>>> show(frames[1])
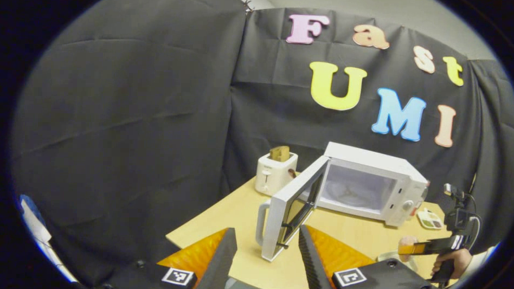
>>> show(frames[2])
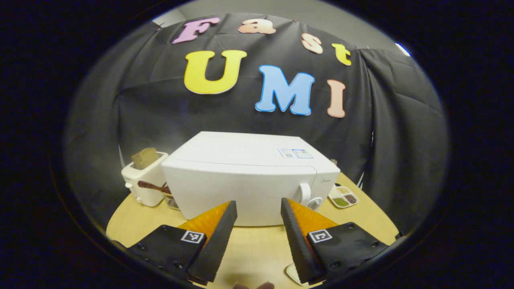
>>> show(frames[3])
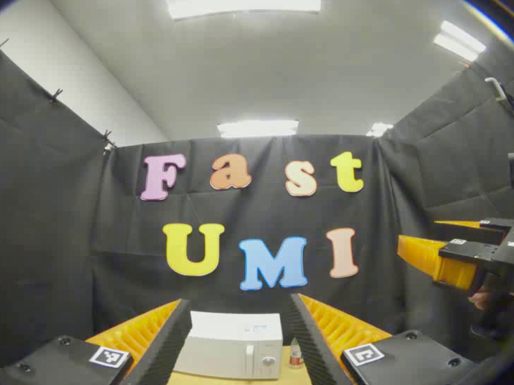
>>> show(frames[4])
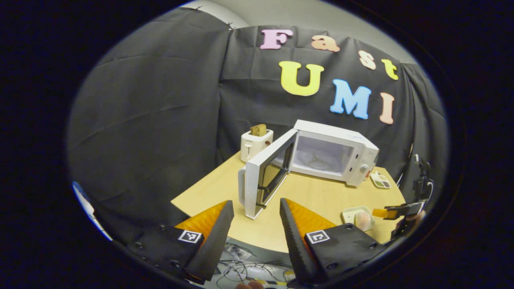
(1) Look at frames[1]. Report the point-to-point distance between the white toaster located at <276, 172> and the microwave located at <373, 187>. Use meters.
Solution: approx. 0.510 metres
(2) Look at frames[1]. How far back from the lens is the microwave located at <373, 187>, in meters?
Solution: approx. 0.698 metres
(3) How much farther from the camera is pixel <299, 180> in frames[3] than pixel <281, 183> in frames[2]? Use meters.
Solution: 1.096 metres
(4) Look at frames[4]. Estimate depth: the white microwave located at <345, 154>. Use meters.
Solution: approx. 0.597 metres
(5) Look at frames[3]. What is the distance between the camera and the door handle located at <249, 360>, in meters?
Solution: approx. 0.586 metres
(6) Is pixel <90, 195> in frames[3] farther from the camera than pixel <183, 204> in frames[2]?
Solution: yes
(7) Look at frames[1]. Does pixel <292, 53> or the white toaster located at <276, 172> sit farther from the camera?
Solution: pixel <292, 53>
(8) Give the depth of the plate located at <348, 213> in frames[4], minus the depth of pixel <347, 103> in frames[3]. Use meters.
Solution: -2.314 metres
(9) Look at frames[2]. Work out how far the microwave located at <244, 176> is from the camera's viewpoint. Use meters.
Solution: approx. 0.264 metres
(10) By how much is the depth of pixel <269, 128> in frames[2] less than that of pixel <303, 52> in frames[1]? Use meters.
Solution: 0.212 metres
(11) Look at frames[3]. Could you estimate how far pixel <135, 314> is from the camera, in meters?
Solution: approx. 1.031 metres
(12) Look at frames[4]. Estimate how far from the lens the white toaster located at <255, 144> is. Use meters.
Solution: approx. 0.698 metres
